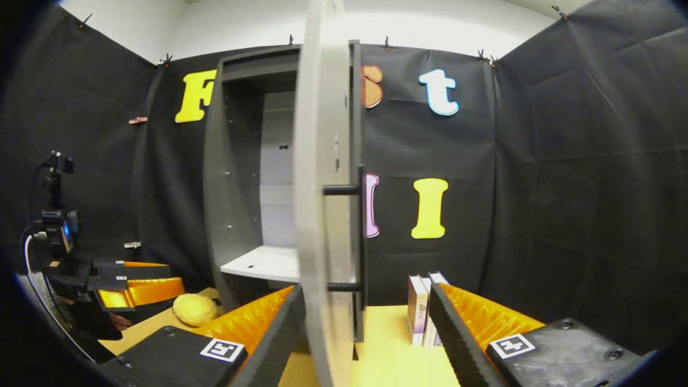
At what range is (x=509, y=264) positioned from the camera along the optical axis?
0.884 m

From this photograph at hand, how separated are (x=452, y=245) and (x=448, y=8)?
59.50 inches

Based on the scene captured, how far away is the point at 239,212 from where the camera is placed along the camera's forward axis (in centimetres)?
70.4

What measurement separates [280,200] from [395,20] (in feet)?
3.904

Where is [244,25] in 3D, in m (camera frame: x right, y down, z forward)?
(-0.598, -1.051, 1.051)

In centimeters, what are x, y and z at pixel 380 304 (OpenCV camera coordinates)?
(15.7, 58.8, 107.0)

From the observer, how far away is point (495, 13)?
3.257 feet

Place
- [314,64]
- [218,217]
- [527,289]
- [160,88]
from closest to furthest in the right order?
[314,64] → [218,217] → [527,289] → [160,88]

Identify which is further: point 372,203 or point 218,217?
point 372,203

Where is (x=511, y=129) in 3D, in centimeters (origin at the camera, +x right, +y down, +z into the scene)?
(72.2, -30.4, 88.7)

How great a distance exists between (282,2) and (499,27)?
52.31 inches

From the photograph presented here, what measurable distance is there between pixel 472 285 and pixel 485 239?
0.889ft

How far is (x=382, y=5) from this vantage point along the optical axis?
40.81 inches

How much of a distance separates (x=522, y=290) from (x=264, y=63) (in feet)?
4.168

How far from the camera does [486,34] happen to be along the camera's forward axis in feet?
3.269

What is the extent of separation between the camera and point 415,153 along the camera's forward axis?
1.026m

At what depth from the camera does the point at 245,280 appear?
0.716 m

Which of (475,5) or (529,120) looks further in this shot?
(475,5)

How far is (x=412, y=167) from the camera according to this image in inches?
40.56

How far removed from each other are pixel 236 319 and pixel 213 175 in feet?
1.855

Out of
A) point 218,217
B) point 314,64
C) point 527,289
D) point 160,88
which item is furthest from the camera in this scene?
point 160,88

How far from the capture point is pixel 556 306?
0.572 metres

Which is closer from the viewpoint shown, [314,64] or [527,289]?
[314,64]
